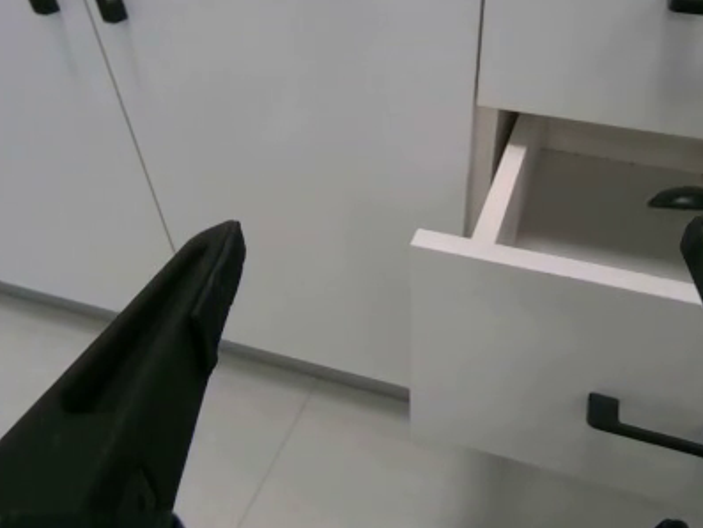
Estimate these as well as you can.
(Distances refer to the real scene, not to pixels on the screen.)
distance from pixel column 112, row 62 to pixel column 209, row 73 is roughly 11.2 cm
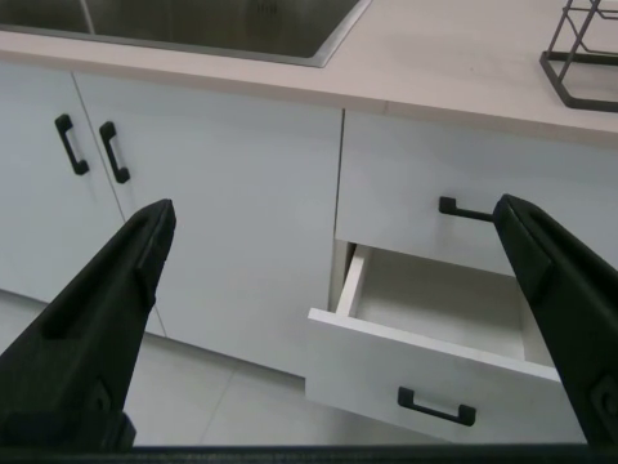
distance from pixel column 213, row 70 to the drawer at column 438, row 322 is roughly 54.3 cm
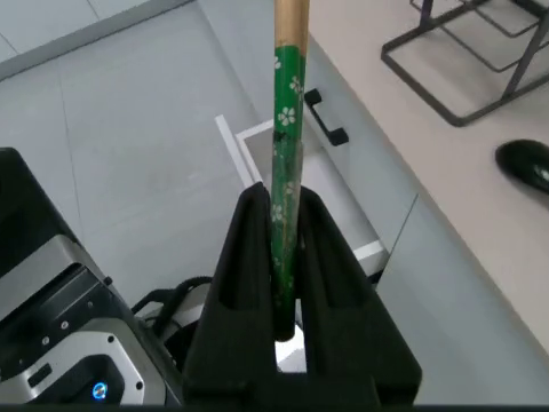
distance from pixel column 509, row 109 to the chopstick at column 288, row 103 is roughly 33.3 cm
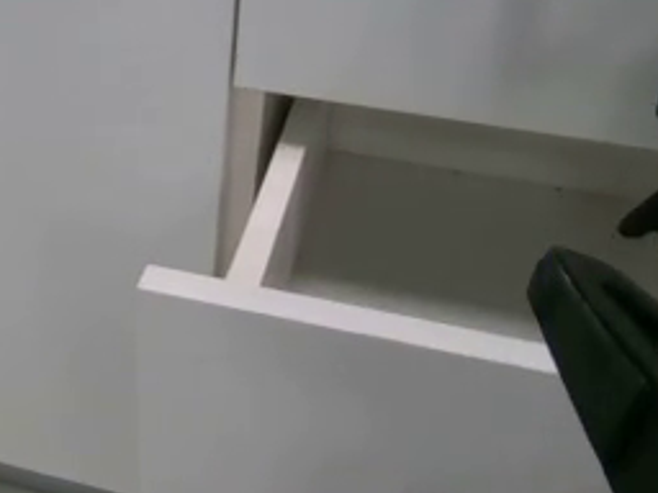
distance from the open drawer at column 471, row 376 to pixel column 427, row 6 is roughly 21.3 cm
